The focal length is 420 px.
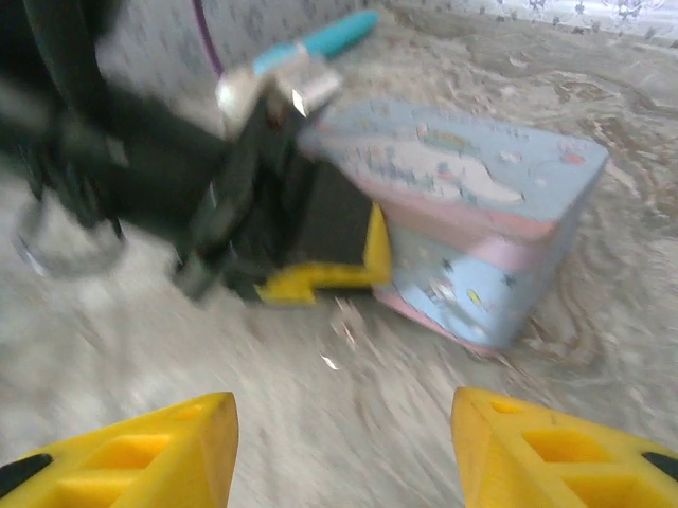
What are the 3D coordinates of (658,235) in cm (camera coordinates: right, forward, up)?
(22.0, 28.3, 1.3)

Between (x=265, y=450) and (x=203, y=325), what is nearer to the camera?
(x=265, y=450)

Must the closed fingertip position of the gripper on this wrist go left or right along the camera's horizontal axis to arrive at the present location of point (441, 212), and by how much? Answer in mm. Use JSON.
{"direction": "right", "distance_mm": 47}

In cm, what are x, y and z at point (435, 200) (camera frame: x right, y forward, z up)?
(4.7, 20.2, 2.6)

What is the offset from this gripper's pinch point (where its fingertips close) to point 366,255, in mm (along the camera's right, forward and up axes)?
(10, 93, 35)

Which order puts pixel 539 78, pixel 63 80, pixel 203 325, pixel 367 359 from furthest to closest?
1. pixel 539 78
2. pixel 203 325
3. pixel 367 359
4. pixel 63 80

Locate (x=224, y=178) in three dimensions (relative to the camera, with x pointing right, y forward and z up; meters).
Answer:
(-0.040, 0.143, 0.026)

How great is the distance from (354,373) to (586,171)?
171 mm

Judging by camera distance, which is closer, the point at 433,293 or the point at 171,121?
the point at 171,121

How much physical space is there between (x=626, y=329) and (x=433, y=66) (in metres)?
0.395

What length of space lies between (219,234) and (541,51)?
50.5 centimetres

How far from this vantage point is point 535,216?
18.6 cm

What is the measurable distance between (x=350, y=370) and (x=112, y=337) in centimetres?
17.8

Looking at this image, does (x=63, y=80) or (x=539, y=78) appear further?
(x=539, y=78)

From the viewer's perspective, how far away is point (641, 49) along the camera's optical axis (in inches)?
18.25

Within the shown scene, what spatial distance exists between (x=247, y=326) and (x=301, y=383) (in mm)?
61

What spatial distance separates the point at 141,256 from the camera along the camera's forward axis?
35.4 cm

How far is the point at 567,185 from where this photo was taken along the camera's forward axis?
0.206 m

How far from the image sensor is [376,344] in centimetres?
26.0

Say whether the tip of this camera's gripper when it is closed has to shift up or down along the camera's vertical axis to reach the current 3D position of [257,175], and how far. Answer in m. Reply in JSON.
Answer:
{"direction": "up", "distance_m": 0.066}

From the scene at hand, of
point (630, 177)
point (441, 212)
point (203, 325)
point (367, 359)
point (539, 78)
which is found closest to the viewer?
point (441, 212)

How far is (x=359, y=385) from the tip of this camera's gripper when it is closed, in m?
0.156

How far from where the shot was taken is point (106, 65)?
54.4 centimetres

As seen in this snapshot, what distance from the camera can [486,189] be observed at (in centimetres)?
21.0

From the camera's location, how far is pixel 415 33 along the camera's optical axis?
0.597 m

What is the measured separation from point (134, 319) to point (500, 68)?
0.470 meters

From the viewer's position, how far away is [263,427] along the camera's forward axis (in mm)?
235
